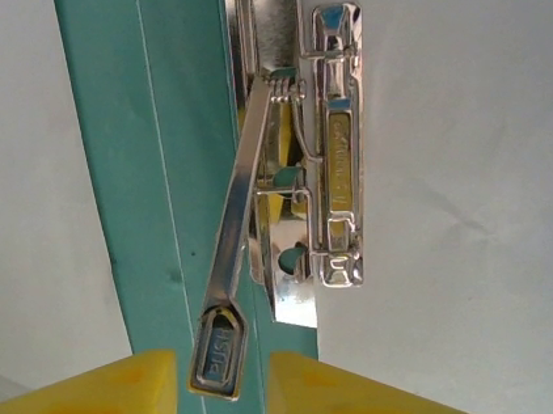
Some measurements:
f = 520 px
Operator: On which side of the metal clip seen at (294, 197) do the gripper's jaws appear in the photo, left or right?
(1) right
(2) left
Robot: (2) left
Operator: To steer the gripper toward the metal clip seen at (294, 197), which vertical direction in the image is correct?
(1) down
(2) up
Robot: (2) up
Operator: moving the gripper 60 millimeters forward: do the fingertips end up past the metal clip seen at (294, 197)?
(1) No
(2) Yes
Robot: (2) Yes
